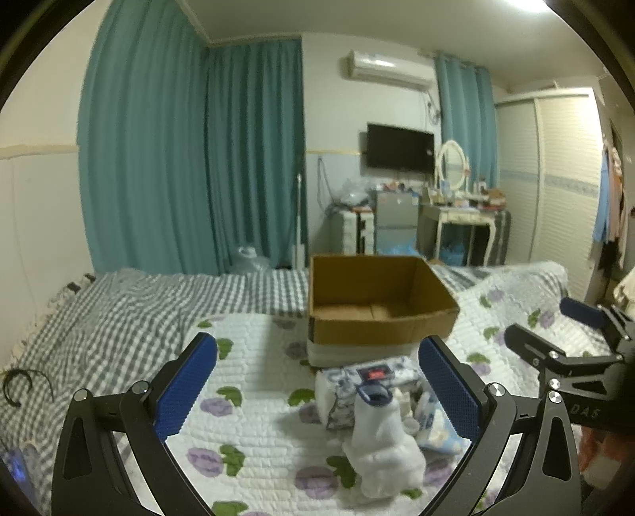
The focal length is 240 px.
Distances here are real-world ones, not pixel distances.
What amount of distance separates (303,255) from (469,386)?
2208 millimetres

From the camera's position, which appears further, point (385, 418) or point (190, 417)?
point (190, 417)

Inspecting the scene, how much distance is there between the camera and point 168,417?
6.0 centimetres

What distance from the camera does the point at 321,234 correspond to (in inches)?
90.56

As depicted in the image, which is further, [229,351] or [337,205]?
[337,205]

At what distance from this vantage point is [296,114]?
1.956 m

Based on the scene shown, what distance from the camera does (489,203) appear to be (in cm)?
194.0

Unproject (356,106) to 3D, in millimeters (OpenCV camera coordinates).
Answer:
(386, -1499, 1910)

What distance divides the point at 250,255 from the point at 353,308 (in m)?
1.289

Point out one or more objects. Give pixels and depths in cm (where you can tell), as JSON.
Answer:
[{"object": "grey checked sheet", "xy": [118, 317], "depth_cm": 34.3}, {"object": "black hair band", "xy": [17, 387]}, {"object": "floral tissue pack", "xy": [341, 398], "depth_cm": 23.1}, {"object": "light blue packet", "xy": [436, 428], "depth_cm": 20.3}, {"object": "white sock", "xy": [383, 448], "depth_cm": 18.4}]

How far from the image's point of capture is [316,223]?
2265 millimetres

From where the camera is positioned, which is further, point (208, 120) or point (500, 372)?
point (208, 120)

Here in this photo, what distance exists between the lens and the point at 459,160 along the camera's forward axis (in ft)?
6.813

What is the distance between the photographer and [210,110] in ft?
5.812

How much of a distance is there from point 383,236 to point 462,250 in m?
0.910

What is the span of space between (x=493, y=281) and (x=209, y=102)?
245.1cm

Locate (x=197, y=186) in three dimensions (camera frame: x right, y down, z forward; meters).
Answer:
(-0.964, -0.664, 1.769)

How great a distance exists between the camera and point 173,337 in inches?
15.40
